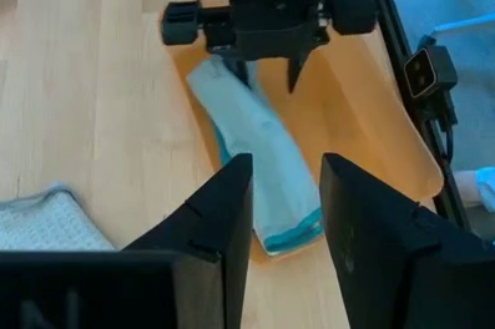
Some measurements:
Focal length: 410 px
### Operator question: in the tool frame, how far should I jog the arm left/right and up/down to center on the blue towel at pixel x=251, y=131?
0.6cm to the left, then 8.8cm down

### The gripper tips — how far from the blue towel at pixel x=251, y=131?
25.5cm

